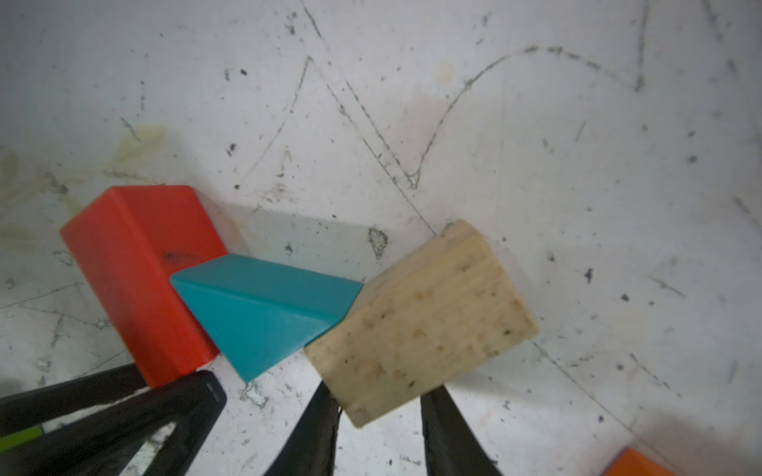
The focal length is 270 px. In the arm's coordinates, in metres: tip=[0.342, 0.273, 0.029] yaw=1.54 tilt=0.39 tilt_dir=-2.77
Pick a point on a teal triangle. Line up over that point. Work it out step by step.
Teal triangle: pixel (263, 306)
Where the gripper would land: (378, 386)
Gap right in the picture: about -0.032 m
Gap up in the picture: about 0.032 m
Picture right, in the arm's axes = (cos(yaw), sin(yaw)) = (cos(1.54), sin(1.54)) = (0.031, 1.000)
Picture up, in the arm's axes = (-sin(yaw), cos(yaw)) = (-1.000, 0.031)
Move = gap right * picture right + gap up * picture up = -0.032 * (0.031, 1.000) + 0.032 * (-1.000, 0.031) = (-0.033, -0.031) m
New position = tip + move = (0.342, 0.273) + (-0.033, -0.031) = (0.309, 0.242) m
Distance to move = sqrt((-0.033)^2 + (-0.031)^2) = 0.045 m
Lined up already (within 0.02 m)? 0.045 >= 0.02, so no
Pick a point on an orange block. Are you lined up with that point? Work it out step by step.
Orange block: pixel (144, 233)
Where the gripper would land: (378, 386)
Gap right in the picture: about -0.073 m
Gap up in the picture: about 0.052 m
Picture right, in the arm's axes = (cos(yaw), sin(yaw)) = (cos(1.54), sin(1.54)) = (0.031, 1.000)
Picture up, in the arm's axes = (-sin(yaw), cos(yaw)) = (-1.000, 0.031)
Move = gap right * picture right + gap up * picture up = -0.073 * (0.031, 1.000) + 0.052 * (-1.000, 0.031) = (-0.054, -0.071) m
New position = tip + move = (0.342, 0.273) + (-0.054, -0.071) = (0.288, 0.202) m
Distance to move = sqrt((-0.054)^2 + (-0.071)^2) = 0.089 m
Lined up (within 0.02 m)? 0.089 >= 0.02, so no
